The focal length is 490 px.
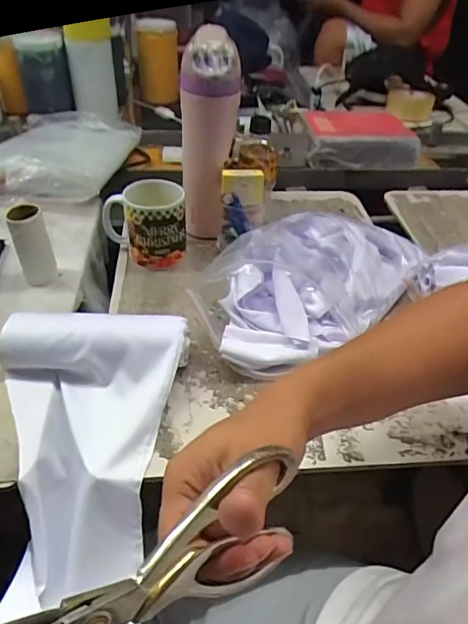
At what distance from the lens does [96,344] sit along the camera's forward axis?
51.1cm

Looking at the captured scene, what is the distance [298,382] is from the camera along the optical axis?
324mm

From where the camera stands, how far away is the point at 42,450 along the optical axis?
47.6 centimetres

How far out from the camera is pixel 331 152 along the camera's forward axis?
0.926 metres

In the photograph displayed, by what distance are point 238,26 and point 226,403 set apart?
1012 mm

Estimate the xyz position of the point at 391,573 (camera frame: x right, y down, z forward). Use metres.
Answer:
(0.160, 0.265, 0.495)

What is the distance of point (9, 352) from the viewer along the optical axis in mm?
508

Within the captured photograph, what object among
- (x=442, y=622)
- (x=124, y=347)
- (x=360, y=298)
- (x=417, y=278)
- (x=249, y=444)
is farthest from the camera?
(x=417, y=278)

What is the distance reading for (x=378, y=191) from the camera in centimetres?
94.2

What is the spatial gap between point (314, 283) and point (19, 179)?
518mm

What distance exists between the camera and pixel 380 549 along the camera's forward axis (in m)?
1.220

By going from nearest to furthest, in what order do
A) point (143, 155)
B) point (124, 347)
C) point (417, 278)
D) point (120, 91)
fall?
point (124, 347), point (417, 278), point (143, 155), point (120, 91)

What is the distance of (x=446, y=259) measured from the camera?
64.9cm

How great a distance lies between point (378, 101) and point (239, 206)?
793mm

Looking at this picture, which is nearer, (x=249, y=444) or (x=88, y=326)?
(x=249, y=444)

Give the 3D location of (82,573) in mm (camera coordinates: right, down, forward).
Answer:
(-141, 242, 453)

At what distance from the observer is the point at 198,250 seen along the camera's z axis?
0.720m

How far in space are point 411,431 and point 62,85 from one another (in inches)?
37.79

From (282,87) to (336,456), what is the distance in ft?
3.291

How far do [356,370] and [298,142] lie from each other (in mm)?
657

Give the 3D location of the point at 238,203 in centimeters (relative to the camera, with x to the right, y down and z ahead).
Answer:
(0.6, -15.0, 67.7)

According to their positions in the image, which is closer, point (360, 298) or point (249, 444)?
point (249, 444)

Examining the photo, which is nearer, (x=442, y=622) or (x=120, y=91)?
(x=442, y=622)
